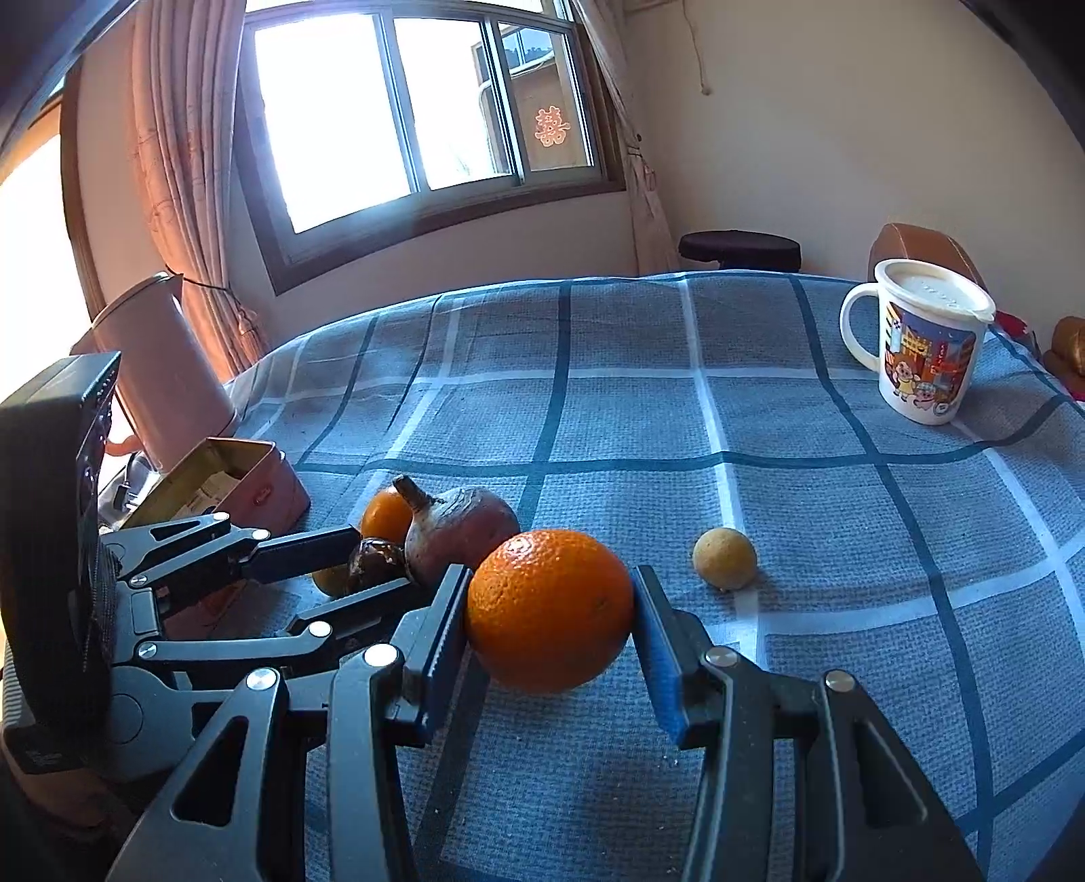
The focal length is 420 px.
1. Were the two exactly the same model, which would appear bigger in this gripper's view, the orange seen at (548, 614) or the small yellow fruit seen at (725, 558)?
The orange
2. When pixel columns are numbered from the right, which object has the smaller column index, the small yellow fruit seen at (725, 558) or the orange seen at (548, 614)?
The small yellow fruit
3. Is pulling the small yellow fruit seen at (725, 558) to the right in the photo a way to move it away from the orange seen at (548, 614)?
Yes
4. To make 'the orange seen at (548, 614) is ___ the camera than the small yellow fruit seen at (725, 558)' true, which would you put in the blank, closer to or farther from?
Closer to
